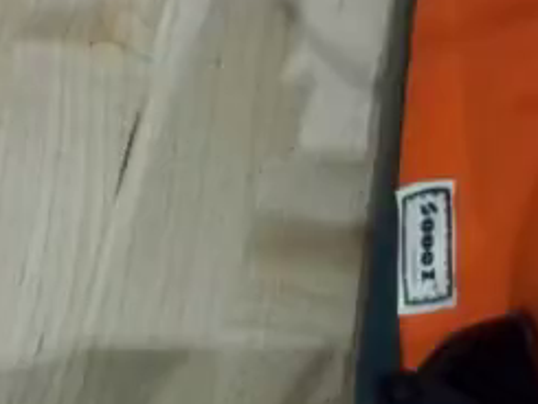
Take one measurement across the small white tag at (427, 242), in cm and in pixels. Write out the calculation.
Physical size: about 3.4 cm
Edges: (427, 183), (427, 310)
Size in the image = 310 - 183 = 127 px
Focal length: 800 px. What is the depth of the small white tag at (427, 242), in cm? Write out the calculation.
Depth = focal length * physical size / size in the image = 800 * 3.4 / 127 = 21.4 cm
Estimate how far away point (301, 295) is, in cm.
26.6
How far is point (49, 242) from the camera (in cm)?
26.0
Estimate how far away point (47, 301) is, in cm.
25.5
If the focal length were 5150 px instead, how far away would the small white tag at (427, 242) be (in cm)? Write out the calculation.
Depth = focal length * physical size / size in the image = 5150 * 3.4 / 127 = 137.9 cm
